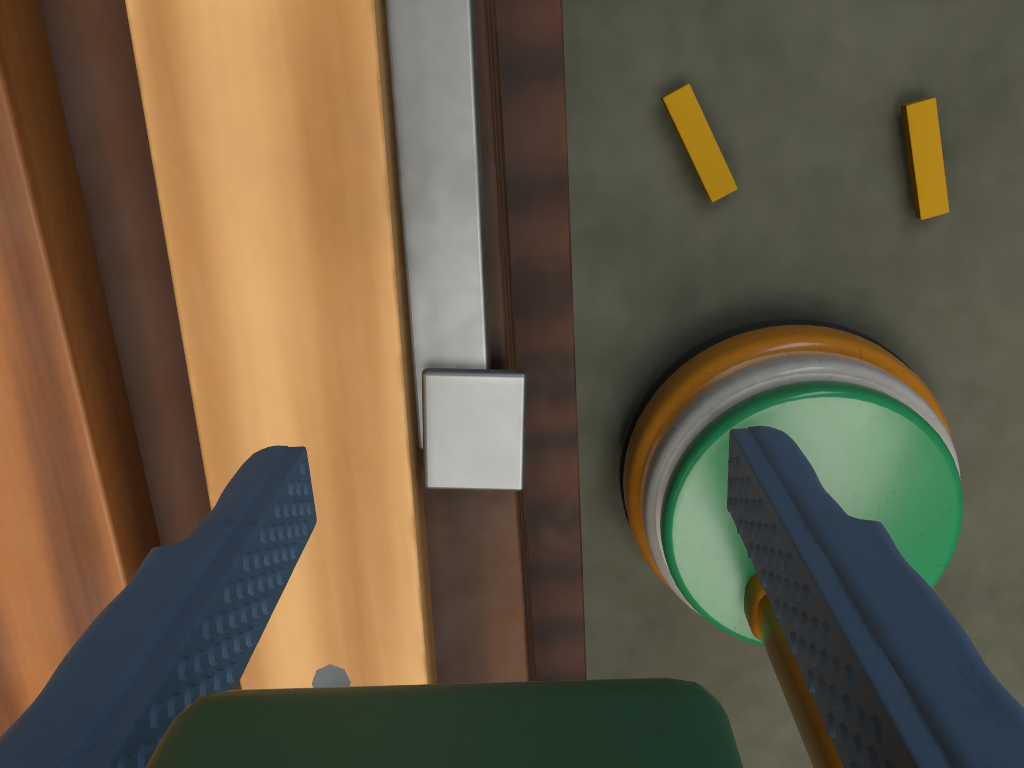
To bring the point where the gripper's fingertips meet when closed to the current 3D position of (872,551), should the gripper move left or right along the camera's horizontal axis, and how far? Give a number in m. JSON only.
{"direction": "right", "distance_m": 0.048}

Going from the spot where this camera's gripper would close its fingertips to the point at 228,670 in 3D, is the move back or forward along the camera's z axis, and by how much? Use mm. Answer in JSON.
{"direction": "back", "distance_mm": 46}

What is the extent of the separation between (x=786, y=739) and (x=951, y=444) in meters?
0.608

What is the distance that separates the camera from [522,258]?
0.429m

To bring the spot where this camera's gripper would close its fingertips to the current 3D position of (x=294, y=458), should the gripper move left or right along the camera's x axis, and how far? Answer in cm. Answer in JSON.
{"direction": "left", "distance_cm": 4.2}

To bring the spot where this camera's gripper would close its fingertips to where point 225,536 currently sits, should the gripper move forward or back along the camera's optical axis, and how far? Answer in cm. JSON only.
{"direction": "back", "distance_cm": 3.5}

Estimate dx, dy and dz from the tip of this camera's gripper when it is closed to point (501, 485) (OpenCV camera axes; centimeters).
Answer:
(-0.5, 2.2, 17.3)

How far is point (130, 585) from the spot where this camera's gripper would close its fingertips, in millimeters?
73

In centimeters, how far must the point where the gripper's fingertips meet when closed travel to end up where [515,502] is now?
19.9

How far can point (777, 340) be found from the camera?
3.414 ft

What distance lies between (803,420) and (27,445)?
0.824 meters

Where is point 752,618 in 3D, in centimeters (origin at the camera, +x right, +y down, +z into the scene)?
(28.5, 27.8, 102.2)

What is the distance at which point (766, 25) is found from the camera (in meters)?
1.015

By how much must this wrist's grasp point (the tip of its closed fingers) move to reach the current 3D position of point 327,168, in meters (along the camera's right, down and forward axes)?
(-0.063, -0.091, 0.123)

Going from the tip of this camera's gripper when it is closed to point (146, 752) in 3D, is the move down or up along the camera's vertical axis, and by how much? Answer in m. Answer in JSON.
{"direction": "down", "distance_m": 0.023}

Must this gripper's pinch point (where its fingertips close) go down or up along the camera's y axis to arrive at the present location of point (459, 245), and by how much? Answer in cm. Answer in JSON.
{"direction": "up", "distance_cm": 6.8}

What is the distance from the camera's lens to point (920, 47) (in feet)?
3.346

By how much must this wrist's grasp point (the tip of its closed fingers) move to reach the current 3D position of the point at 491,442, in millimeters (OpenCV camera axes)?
(-9, 5, 167)

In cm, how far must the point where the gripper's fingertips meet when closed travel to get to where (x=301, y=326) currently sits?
16.6

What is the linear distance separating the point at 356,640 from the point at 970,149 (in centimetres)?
102.0
